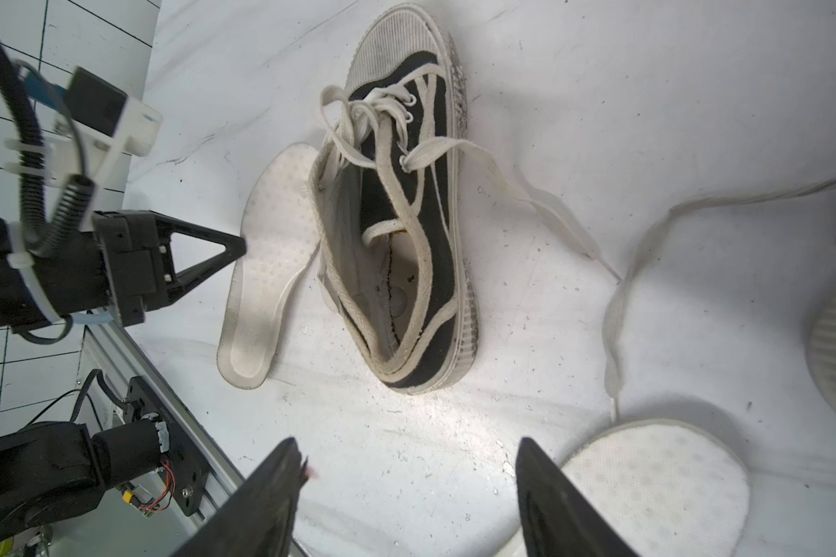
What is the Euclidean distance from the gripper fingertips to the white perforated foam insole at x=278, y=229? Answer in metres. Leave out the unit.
0.260
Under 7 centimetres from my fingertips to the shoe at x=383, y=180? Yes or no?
no
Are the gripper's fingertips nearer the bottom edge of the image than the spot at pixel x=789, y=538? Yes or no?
no
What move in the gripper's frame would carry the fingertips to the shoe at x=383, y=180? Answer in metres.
left by 0.012, then up by 0.059, then forward by 0.092
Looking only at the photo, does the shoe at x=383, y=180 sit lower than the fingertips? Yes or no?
no
